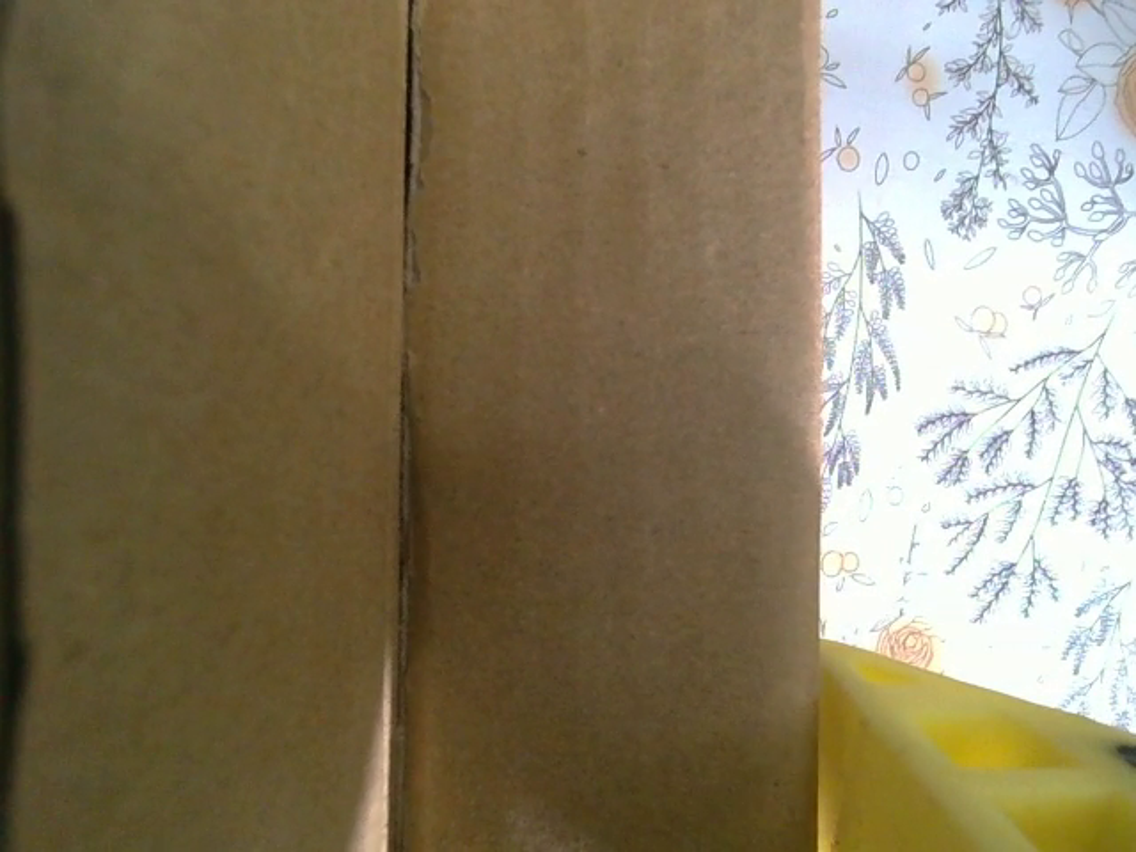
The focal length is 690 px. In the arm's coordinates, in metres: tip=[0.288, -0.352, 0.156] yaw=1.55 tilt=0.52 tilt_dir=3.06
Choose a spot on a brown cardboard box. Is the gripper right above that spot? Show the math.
Brown cardboard box: pixel (609, 306)
Where the gripper would land: (587, 680)
Gap right in the picture ≈ 0.002 m
Gap up in the picture ≈ 0.045 m
Picture right, in the arm's axes = (cos(yaw), sin(yaw)) = (cos(1.55), sin(1.55)) = (0.021, 1.000)
Picture up, in the arm's axes = (-sin(yaw), cos(yaw)) = (-1.000, 0.021)
Move = gap right × picture right + gap up × picture up = 0.002 × (0.021, 1.000) + 0.045 × (-1.000, 0.021) = (-0.045, 0.003) m
Goal = tip + move = (0.288, -0.352) + (-0.045, 0.003) = (0.243, -0.349) m
Length of the move = √((-0.045)² + 0.003²) = 0.045 m
Lined up (within 0.02 m)? 0.045 ≥ 0.02, so no
